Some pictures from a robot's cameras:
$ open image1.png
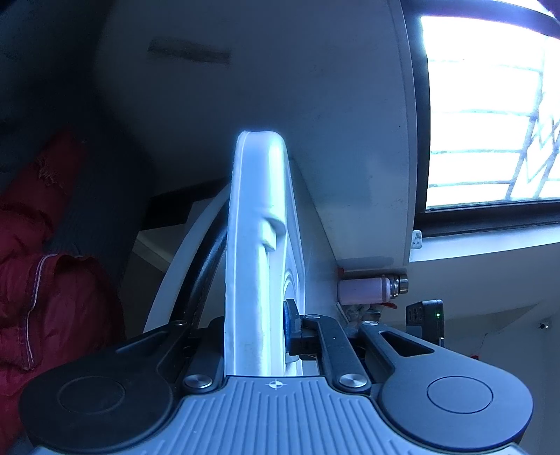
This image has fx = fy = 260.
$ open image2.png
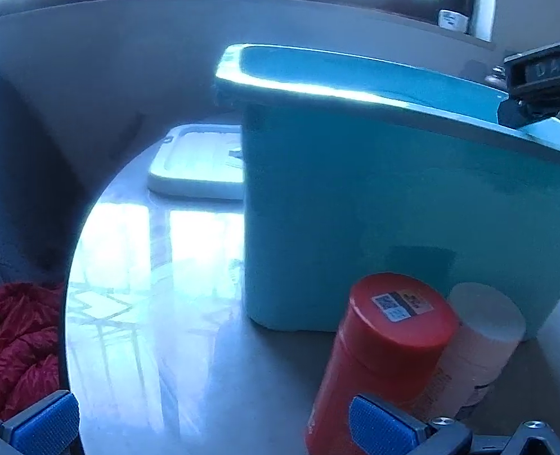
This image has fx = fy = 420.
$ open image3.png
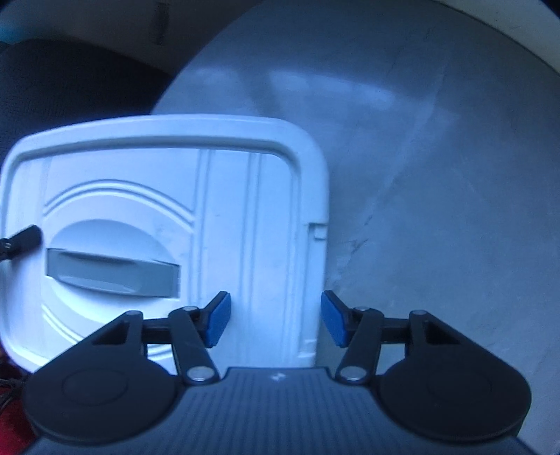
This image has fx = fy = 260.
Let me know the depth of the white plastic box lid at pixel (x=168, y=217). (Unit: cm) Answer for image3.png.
About 12.7 cm.
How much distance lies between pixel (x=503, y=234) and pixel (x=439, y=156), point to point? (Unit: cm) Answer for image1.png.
About 42.7 cm.
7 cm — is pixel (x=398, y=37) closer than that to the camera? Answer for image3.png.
No.
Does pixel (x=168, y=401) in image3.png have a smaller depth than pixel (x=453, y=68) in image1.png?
Yes.
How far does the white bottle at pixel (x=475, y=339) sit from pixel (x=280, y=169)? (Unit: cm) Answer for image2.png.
About 13.5 cm.
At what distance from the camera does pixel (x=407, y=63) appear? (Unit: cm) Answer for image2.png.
About 83.8 cm.
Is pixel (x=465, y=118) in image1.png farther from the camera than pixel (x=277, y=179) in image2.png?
Yes.
